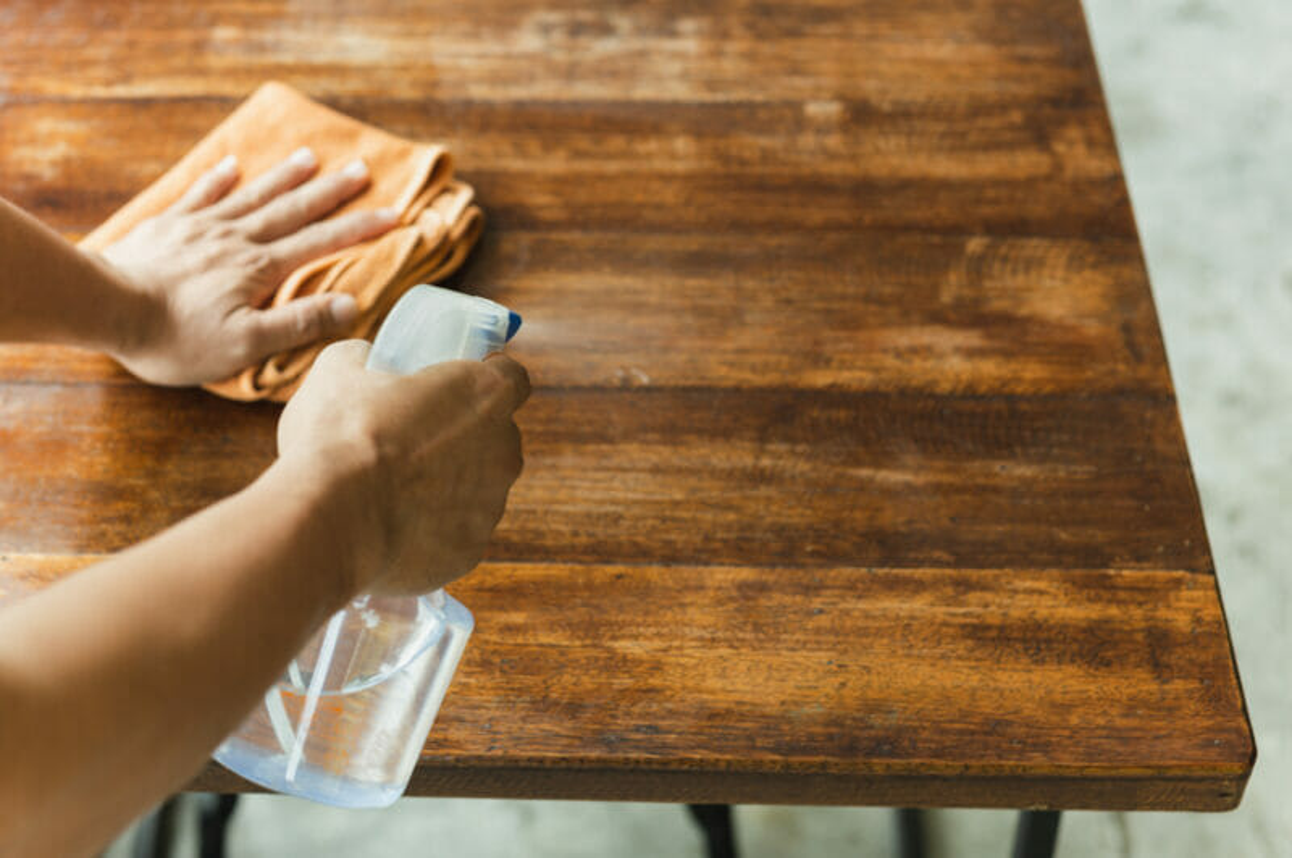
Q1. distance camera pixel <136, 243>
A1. approximately 1038 mm

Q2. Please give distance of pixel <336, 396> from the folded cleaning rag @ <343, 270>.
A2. approximately 241 mm

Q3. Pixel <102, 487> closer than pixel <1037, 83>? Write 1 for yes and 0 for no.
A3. 1

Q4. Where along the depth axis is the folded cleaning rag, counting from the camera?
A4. approximately 1025 mm

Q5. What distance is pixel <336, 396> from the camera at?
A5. approximately 798 mm

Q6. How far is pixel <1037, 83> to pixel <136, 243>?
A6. approximately 553 mm

